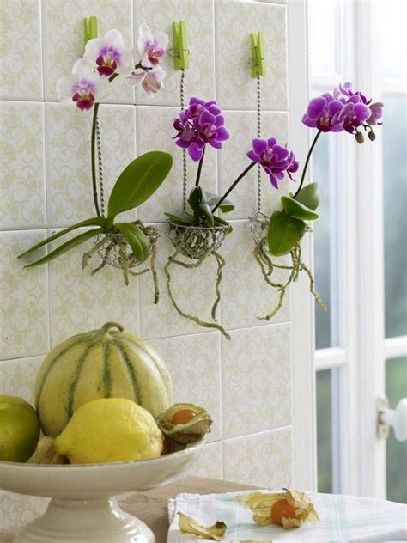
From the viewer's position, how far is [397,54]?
2.11 metres

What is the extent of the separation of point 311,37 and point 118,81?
0.72m

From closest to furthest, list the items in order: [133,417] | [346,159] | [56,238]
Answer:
[133,417] < [56,238] < [346,159]

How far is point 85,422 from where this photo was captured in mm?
1014

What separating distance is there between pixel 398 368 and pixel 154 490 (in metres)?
0.98

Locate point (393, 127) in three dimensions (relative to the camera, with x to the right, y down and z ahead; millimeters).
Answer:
(438, -331, 2129)

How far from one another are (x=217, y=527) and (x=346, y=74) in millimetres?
1171

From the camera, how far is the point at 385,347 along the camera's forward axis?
2.11 m

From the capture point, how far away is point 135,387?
1.09 m

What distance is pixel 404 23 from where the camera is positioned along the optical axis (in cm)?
210

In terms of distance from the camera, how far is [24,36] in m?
1.28

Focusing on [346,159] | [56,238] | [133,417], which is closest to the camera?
[133,417]

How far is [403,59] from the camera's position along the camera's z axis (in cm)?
212

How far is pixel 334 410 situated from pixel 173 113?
3.02 feet

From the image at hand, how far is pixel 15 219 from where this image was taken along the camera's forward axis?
1.28m

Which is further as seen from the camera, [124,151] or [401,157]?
[401,157]

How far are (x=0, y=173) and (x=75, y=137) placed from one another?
13 centimetres

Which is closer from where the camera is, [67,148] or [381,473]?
[67,148]

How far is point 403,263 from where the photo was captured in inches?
86.2

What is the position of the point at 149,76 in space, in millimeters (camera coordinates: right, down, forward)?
(-71, -259, 1228)

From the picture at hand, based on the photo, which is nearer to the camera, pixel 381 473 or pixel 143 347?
pixel 143 347

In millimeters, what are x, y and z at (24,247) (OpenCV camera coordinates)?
(-250, -33, 1289)

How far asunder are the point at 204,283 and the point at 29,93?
1.37 feet
